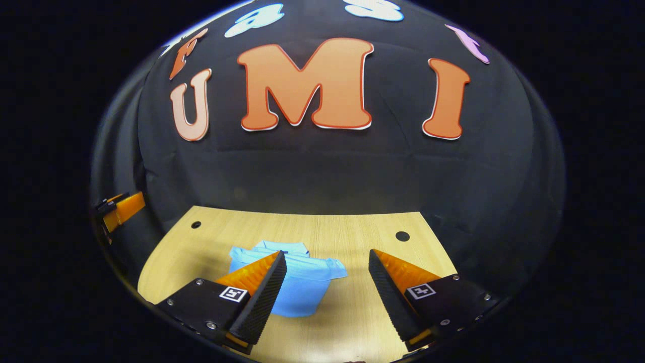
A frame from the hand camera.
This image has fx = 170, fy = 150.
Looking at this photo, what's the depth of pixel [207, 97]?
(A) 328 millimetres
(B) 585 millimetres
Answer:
A
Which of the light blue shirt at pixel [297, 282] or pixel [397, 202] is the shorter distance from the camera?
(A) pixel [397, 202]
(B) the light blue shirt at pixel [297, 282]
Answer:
B
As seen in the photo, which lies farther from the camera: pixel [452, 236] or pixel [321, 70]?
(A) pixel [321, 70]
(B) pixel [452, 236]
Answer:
B
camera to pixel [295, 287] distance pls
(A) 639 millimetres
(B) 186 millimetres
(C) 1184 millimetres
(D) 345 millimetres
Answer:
D
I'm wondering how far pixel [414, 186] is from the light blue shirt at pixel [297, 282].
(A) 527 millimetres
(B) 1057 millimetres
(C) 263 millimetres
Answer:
A
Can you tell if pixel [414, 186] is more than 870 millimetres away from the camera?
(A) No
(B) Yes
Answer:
A
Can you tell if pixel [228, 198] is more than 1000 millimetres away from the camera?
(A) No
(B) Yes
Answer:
A
